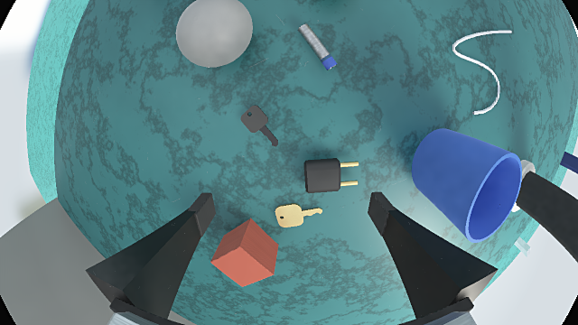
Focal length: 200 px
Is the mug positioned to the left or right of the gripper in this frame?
Right
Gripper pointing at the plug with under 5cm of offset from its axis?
Yes
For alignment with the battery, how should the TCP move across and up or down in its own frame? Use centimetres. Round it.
2cm to the right; 11cm up
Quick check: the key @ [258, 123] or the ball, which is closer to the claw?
The key
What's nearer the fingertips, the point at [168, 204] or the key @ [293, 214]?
The key @ [293, 214]
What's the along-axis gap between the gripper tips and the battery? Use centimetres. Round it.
5cm
